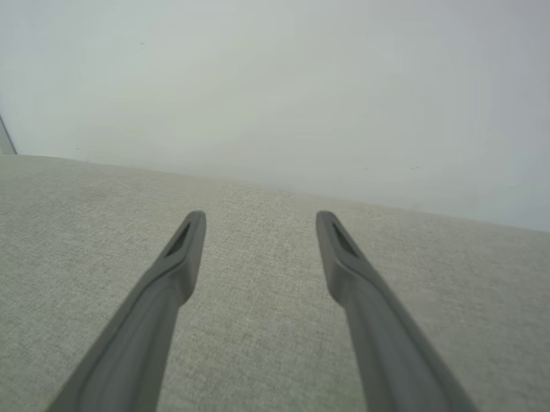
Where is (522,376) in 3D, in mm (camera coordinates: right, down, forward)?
(120, 82, 136)

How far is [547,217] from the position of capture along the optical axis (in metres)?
0.425

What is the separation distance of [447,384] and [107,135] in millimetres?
741

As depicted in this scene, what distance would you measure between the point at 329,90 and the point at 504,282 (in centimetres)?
34.3

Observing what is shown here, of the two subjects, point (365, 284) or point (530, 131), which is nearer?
point (365, 284)

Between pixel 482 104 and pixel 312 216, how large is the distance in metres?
0.310

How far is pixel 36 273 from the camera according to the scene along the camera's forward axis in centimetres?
18.2

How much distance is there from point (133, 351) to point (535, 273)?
263 mm

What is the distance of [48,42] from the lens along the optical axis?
0.555 m

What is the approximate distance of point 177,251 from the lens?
0.085 m

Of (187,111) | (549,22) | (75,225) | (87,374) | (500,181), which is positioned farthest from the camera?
(187,111)

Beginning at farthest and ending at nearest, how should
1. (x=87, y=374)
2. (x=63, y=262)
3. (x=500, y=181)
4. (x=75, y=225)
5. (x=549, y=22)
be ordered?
(x=500, y=181), (x=549, y=22), (x=75, y=225), (x=63, y=262), (x=87, y=374)

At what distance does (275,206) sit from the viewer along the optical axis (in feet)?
0.932

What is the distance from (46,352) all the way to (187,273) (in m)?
0.121

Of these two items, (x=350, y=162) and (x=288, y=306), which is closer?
(x=288, y=306)

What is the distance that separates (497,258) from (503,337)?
85 mm

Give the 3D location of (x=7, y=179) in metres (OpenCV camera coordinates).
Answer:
(-0.350, -0.034, 0.333)

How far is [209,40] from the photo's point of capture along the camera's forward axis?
1.491 feet

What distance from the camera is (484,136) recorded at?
0.403 meters

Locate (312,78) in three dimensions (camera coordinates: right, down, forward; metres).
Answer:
(0.058, -0.199, 0.435)

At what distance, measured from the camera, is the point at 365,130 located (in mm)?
449

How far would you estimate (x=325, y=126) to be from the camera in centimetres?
46.4

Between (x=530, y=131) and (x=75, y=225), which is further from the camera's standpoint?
(x=530, y=131)
